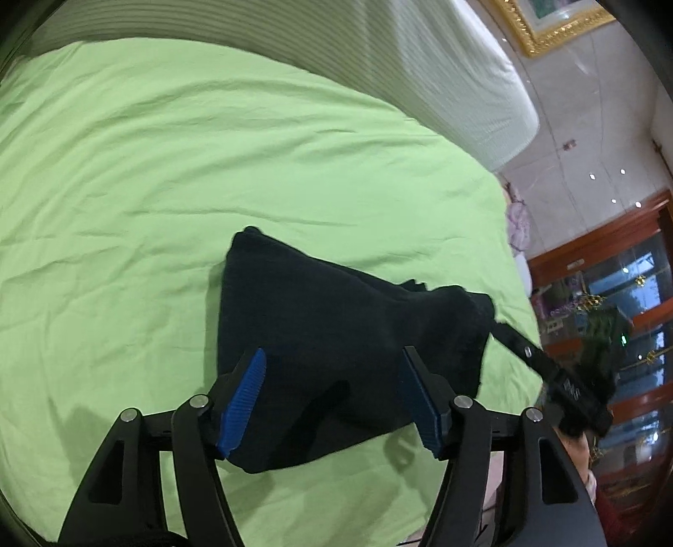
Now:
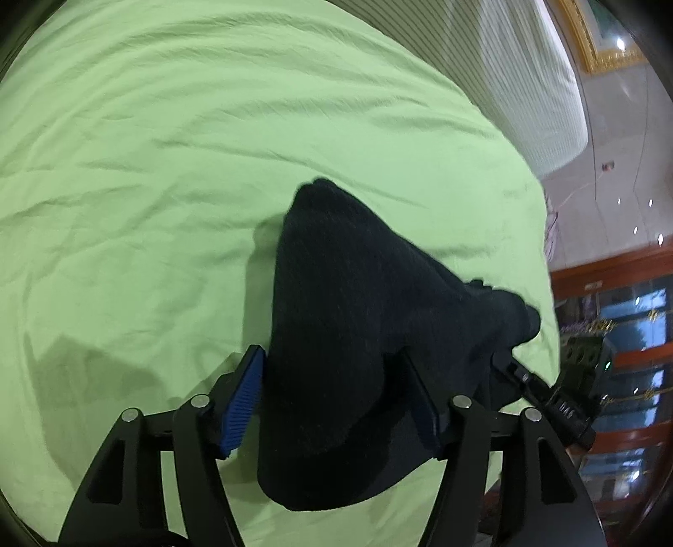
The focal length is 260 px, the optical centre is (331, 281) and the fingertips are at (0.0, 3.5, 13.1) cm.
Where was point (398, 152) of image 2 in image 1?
[321, 183]
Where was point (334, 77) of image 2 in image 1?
[259, 127]
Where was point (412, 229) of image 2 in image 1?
[341, 247]
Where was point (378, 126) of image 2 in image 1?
[302, 163]
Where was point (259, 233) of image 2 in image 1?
[206, 270]
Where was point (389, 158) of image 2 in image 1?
[312, 190]
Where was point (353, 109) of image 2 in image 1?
[278, 154]
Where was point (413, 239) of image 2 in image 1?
[338, 255]
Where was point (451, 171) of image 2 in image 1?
[379, 189]
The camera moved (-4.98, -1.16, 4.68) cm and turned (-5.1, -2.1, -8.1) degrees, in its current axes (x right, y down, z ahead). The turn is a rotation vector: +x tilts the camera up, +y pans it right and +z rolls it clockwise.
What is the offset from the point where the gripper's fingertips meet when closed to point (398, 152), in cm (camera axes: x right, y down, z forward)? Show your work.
Same point in image 1: (321, 183)
Lens distortion: too large to triangulate
Depth ≈ 22.7 cm
Right of the camera ≈ 6.6 cm
Down from the camera ≈ -12.6 cm
From the fingertips = (right, down, depth) - fingertips = (6.6, -12.6, 22.7) - (0.0, 3.5, 13.1) = (6.6, -16.1, 9.6) cm
Between the fingers? no
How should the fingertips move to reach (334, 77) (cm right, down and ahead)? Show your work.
Same point in image 1: (259, 127)
Lens distortion: too large to triangulate
Depth ≈ 18.7 cm
Right of the camera ≈ 0.2 cm
Down from the camera ≈ -19.0 cm
From the fingertips = (right, down, depth) - fingertips = (0.2, -19.0, 18.7) - (0.0, 3.5, 13.1) = (0.2, -22.5, 5.6) cm
Between the fingers? no
